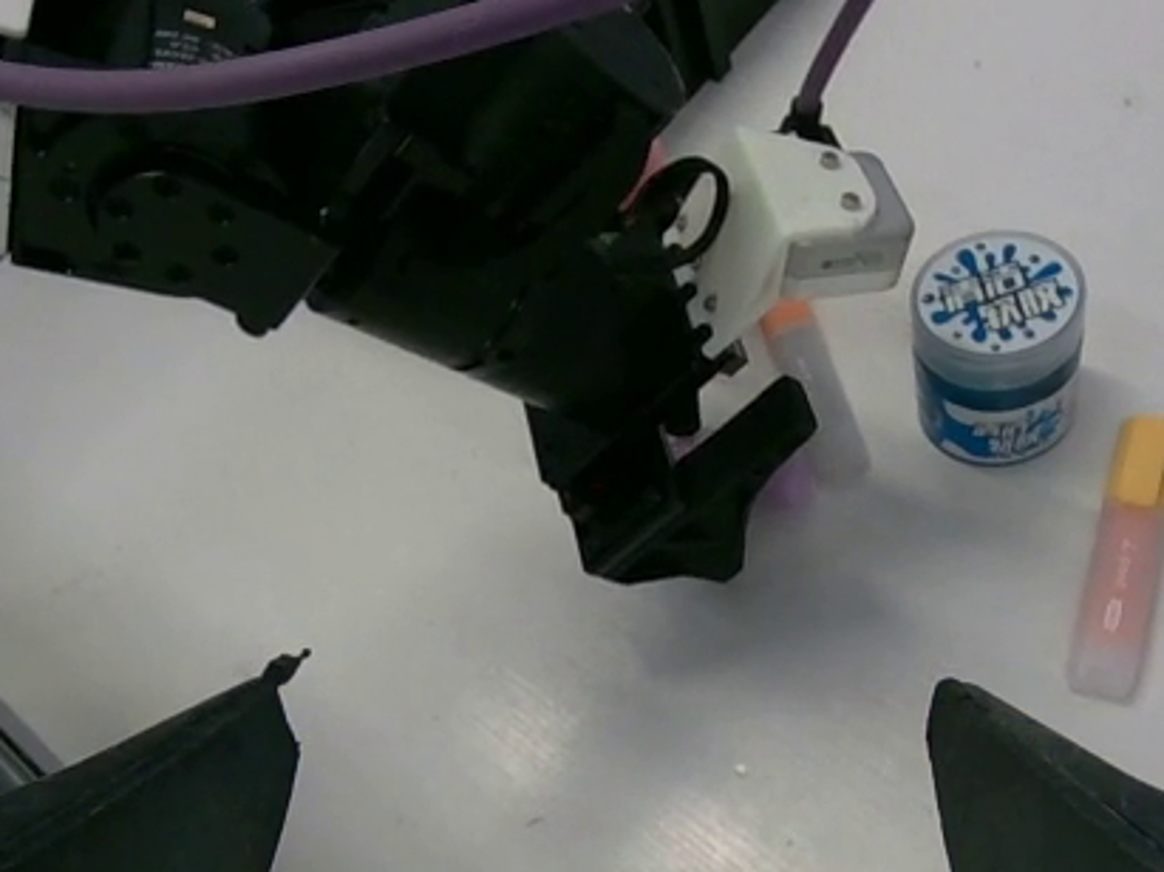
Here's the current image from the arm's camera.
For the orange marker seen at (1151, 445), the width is 2.4 centimetres.
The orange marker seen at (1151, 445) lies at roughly 42.5 centimetres from the camera.
